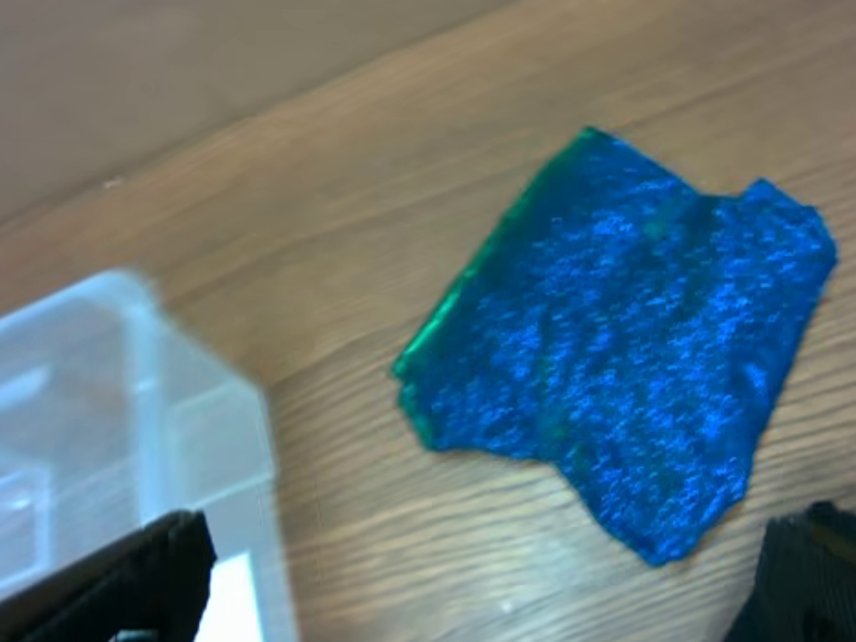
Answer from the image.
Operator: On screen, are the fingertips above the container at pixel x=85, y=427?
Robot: no
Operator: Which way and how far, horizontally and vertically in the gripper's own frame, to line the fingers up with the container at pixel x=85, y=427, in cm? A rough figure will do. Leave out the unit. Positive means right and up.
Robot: -27, -15
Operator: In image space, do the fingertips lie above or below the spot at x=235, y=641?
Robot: above
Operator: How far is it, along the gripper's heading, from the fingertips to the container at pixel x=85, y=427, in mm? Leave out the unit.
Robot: 257
